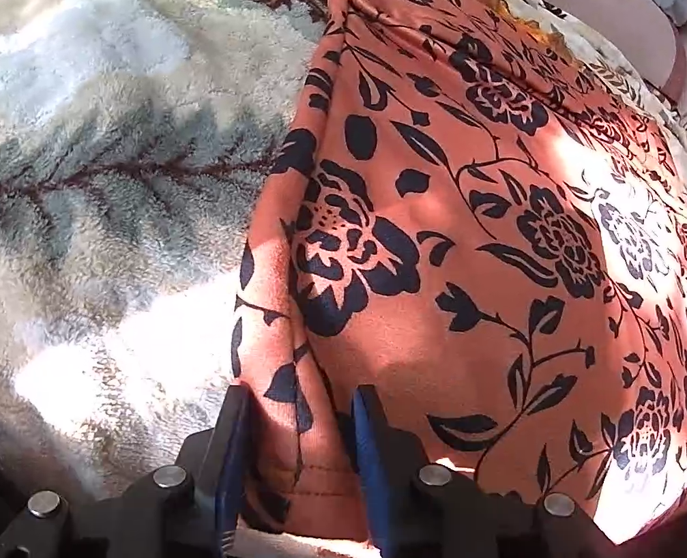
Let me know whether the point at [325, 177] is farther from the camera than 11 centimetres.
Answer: Yep
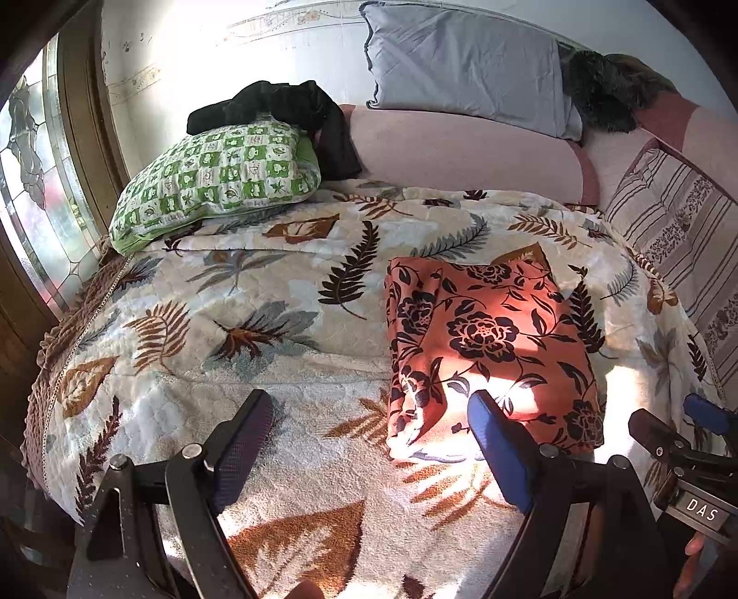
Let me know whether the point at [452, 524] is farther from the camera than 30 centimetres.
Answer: Nope
